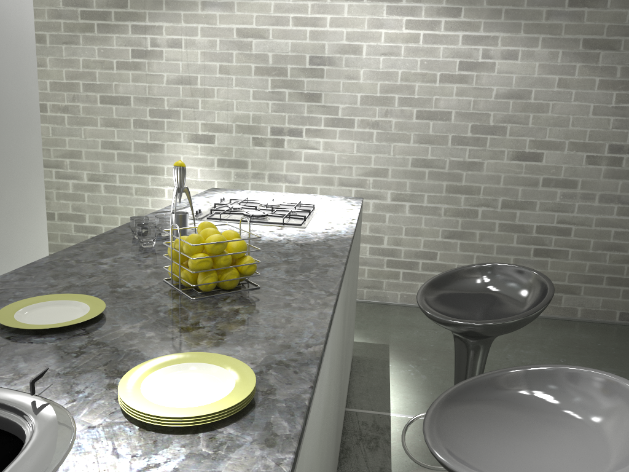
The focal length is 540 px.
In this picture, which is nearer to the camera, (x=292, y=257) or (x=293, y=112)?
(x=292, y=257)

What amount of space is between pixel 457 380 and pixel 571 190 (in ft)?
8.40

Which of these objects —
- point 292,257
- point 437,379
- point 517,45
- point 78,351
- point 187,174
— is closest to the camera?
point 78,351

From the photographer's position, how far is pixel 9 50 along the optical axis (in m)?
2.88

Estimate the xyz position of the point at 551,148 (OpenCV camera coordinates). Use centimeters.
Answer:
(169, -63, 390)

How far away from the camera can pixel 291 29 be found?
395cm

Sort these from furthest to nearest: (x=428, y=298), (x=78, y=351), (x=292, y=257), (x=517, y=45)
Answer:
(x=517, y=45)
(x=428, y=298)
(x=292, y=257)
(x=78, y=351)

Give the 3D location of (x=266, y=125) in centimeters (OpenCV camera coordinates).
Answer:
(-36, -83, 412)

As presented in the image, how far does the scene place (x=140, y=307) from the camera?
1.27 meters

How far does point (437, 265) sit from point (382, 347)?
3.25ft

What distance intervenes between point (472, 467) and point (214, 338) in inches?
21.9

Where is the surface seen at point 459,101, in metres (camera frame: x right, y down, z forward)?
(1.04, -0.97, 3.91)

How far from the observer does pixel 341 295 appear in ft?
5.37

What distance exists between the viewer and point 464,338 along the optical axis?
73.0 inches

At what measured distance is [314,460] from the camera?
3.54 feet

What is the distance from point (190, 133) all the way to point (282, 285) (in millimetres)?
3002

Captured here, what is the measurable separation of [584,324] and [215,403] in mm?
3919

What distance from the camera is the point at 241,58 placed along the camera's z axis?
4.03 m

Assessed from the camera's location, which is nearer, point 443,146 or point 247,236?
point 247,236

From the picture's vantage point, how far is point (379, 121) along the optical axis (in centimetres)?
401

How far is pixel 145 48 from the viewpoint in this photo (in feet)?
13.5

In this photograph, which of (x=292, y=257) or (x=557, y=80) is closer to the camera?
(x=292, y=257)

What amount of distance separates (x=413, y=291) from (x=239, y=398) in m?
3.53
